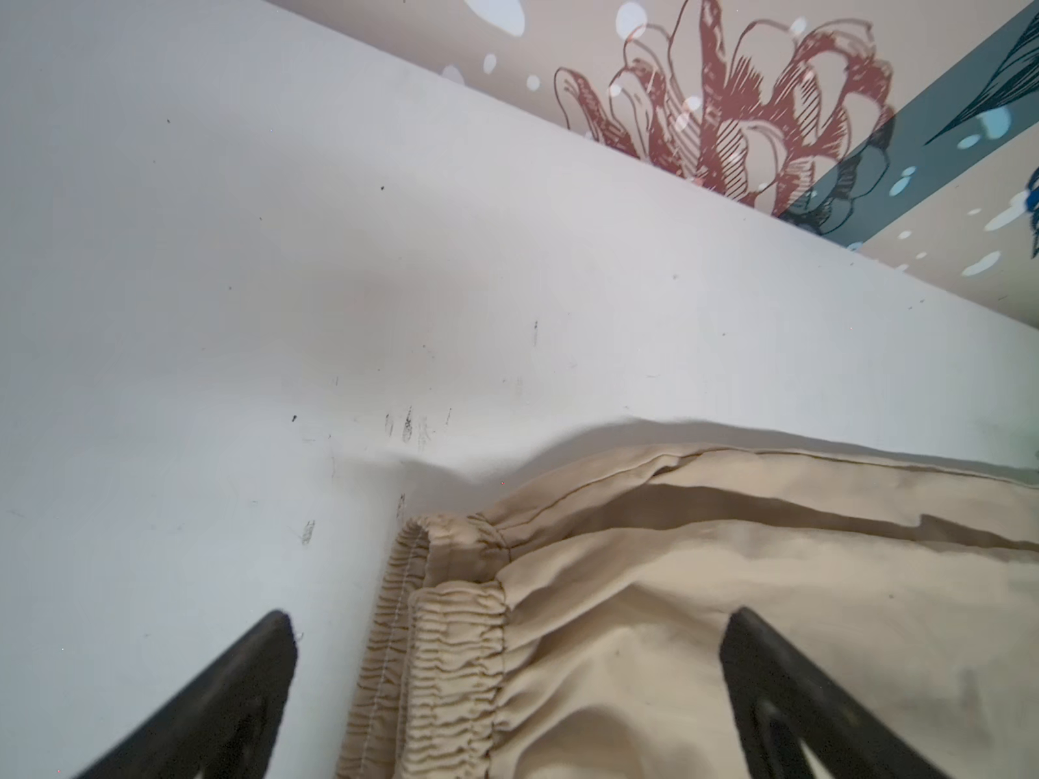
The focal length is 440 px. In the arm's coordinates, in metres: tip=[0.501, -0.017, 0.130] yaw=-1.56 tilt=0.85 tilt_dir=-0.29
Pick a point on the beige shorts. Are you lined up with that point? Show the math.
Beige shorts: at (555, 607)
Where the gripper would land, going straight down: (438, 596)
Offset right in the image ~ 0.048 m
Offset up in the image ~ -0.007 m
Image right, in the arm's axes = (cos(yaw), sin(yaw)) = (cos(-1.56), sin(-1.56)) = (0.011, -1.000)
Image up, in the arm's axes = (-sin(yaw), cos(yaw)) = (1.000, 0.011)
Move = offset right * image right + offset up * image up = 0.048 * (0.011, -1.000) + (-0.007) * (1.000, 0.011) = (-0.006, -0.048) m
Target = tip + move = (0.501, -0.017) + (-0.006, -0.048) = (0.495, -0.065) m
Distance to move = sqrt((-0.006)**2 + (-0.048)**2) = 0.048 m
Lined up (within 0.02 m)? 0.048 >= 0.02, so no
